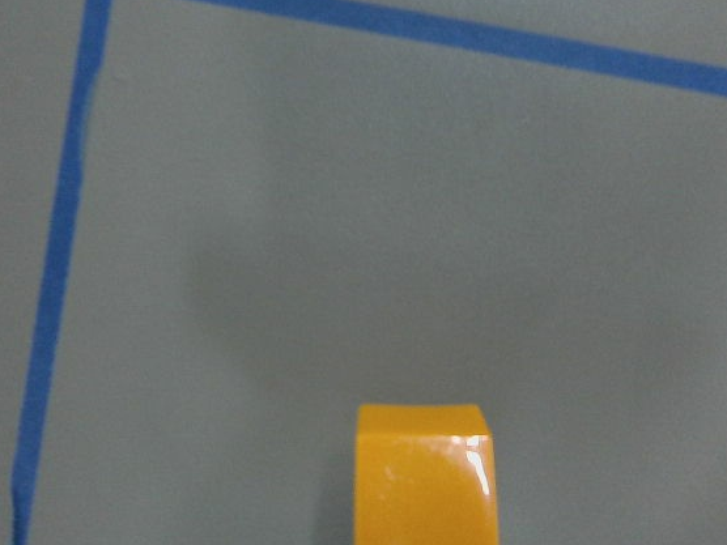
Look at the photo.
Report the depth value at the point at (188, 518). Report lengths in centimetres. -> 22.6 centimetres
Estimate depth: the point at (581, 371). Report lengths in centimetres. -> 21.8 centimetres
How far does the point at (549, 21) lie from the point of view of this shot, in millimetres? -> 212 millimetres
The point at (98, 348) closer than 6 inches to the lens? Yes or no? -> no
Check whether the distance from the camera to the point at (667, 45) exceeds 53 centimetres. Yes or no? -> no
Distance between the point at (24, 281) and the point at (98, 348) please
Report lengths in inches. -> 1.4 inches
